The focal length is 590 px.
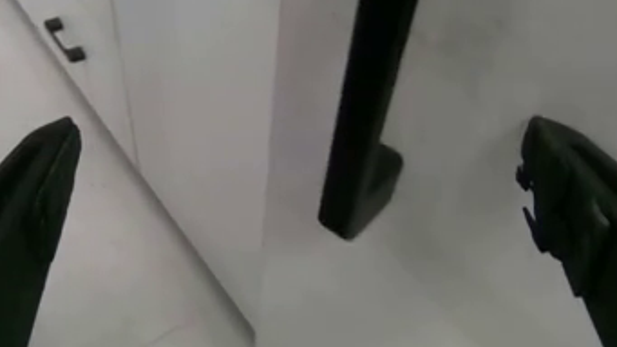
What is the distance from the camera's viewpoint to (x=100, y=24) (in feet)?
2.165

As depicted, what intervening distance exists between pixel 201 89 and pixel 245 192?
0.322 feet

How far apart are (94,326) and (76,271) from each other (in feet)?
0.276

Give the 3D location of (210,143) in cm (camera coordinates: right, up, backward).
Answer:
(-9.2, 2.8, -54.0)

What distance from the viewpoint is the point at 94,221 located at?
31.51 inches

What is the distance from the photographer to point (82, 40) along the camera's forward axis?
0.761 metres

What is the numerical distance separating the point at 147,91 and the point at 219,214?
0.158 meters

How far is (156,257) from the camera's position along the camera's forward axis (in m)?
0.769

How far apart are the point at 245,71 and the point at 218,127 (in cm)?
10.1

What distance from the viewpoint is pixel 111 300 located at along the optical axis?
73.0 centimetres

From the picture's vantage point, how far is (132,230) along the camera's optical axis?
793 millimetres

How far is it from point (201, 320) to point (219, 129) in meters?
0.306

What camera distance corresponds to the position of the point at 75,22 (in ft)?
2.448

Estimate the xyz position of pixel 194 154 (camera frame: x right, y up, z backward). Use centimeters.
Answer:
(-11.8, 1.9, -59.2)

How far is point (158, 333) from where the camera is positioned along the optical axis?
2.311 feet

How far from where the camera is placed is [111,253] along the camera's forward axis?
77.1cm

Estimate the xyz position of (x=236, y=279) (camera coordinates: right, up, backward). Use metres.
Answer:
(-0.083, -0.117, -0.653)
